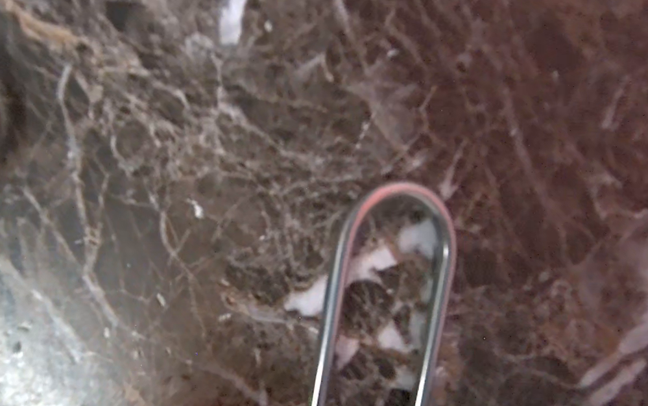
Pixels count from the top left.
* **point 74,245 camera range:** 3.4 inches.
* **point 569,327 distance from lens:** 4.5 inches.
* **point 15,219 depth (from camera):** 3.3 inches.
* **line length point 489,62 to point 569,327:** 2.3 inches.
